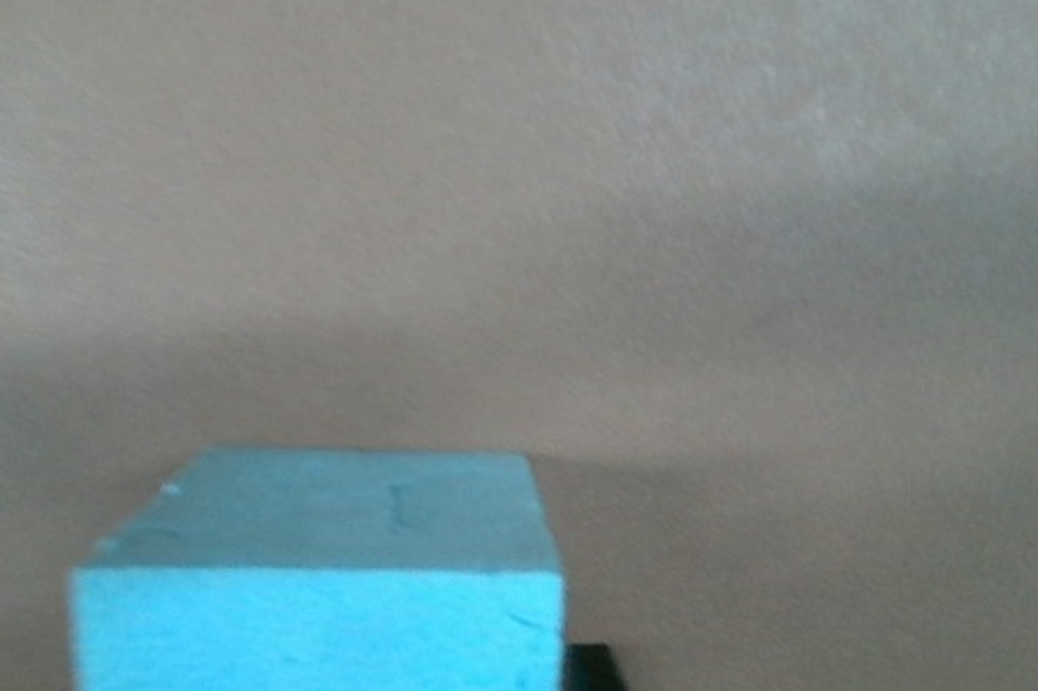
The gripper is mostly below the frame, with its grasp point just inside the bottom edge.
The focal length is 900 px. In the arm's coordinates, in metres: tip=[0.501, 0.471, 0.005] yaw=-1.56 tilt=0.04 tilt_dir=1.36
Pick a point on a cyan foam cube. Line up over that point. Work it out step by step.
Cyan foam cube: at (320, 645)
Where the gripper would land: (377, 675)
Error right in the image ≈ -0.002 m
Error up in the image ≈ 0.030 m
Image right, in the arm's axes = (cos(yaw), sin(yaw)) = (cos(-1.56), sin(-1.56)) = (0.011, -1.000)
Image up, in the arm's axes = (-sin(yaw), cos(yaw)) = (1.000, 0.011)
Move = error right * image right + error up * image up = -0.002 * (0.011, -1.000) + 0.030 * (1.000, 0.011) = (0.030, 0.002) m
Target = tip + move = (0.501, 0.471) + (0.030, 0.002) = (0.531, 0.473) m
Length of the move = sqrt(0.030^2 + 0.002^2) = 0.030 m
Already lined up (within 0.02 m)? 0.030 >= 0.02, so no
